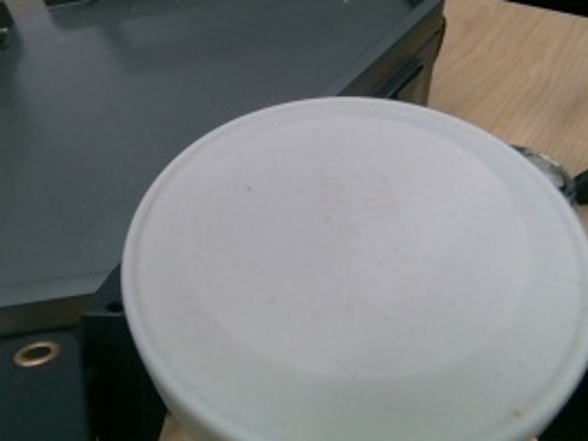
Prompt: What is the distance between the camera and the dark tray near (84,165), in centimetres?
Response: The estimated depth of the dark tray near (84,165) from the camera is 24.6 cm.

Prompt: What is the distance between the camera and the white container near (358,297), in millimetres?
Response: Measured from the camera, the white container near (358,297) is 69 mm away.

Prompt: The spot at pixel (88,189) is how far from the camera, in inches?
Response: The camera sees the spot at pixel (88,189) at a depth of 9.2 in.

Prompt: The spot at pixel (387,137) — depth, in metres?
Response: The camera is separated from the spot at pixel (387,137) by 0.090 m.

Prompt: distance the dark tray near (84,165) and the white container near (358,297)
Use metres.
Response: From the dark tray near (84,165) to the white container near (358,297) it is 0.217 m.

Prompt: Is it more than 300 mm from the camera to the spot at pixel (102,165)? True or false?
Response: False

